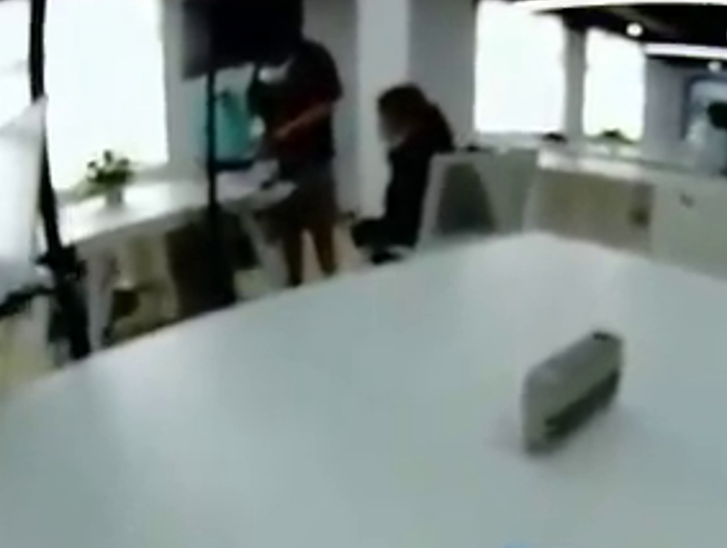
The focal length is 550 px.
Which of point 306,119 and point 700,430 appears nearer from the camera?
point 700,430

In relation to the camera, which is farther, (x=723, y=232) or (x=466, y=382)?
(x=723, y=232)

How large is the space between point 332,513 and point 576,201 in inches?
144.86

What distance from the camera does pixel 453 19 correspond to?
387.5 centimetres

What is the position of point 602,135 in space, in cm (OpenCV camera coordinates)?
(234.3, -152.0, 510.3)

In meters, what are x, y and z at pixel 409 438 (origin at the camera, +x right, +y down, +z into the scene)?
(0.036, 0.134, 0.431)

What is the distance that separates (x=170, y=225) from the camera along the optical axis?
2.05 meters

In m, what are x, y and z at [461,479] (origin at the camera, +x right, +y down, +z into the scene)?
(0.069, 0.149, 0.371)

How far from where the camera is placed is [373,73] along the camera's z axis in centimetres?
404.0

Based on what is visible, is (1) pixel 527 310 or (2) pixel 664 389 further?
(1) pixel 527 310

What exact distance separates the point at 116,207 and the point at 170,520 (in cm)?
251.6

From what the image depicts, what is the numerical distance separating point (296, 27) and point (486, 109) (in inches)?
148.81

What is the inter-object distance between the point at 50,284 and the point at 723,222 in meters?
2.53

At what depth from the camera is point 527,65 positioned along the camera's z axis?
5185 mm

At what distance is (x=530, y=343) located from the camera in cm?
59.8

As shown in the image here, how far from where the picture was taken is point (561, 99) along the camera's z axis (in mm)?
5509

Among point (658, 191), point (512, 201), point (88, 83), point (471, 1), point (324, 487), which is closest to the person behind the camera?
point (324, 487)

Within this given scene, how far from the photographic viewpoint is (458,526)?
324 millimetres

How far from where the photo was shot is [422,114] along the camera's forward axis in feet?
6.14

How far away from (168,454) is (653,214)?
2.59 meters

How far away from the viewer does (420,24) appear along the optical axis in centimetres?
372.3

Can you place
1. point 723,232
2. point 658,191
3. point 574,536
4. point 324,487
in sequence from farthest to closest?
point 658,191
point 723,232
point 324,487
point 574,536

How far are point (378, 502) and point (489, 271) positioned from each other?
1.899ft
